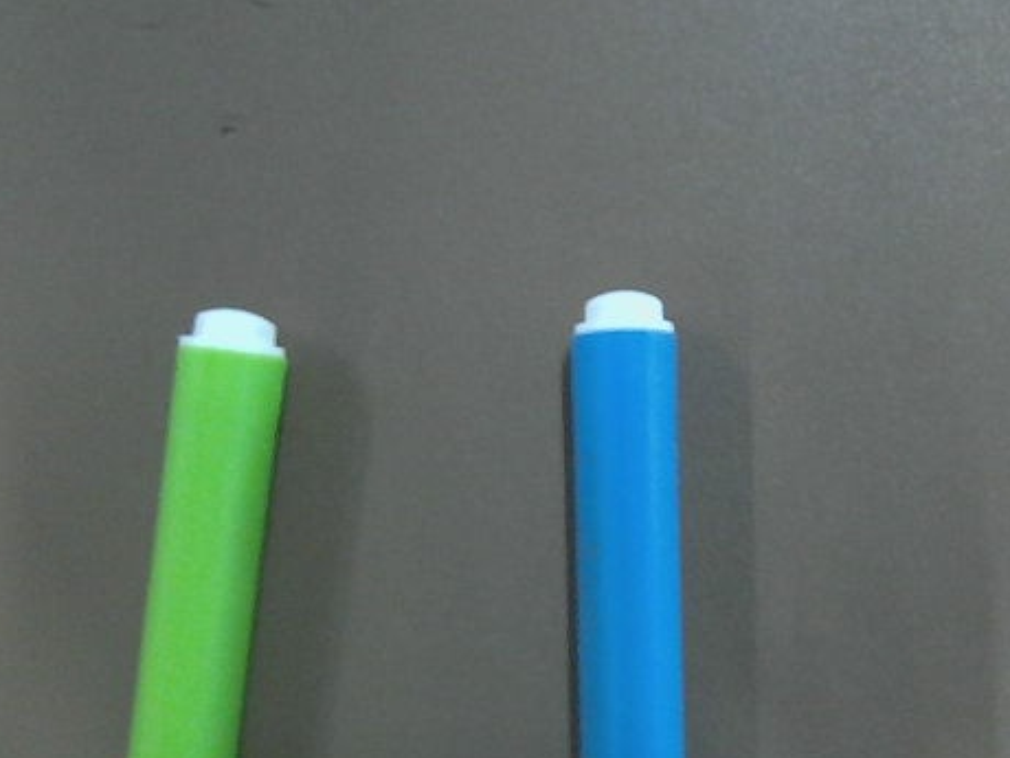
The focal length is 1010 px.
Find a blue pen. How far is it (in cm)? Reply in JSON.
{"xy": [629, 622], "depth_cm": 14.9}
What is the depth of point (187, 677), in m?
0.151
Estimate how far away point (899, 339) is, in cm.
16.2
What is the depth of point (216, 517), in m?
0.152
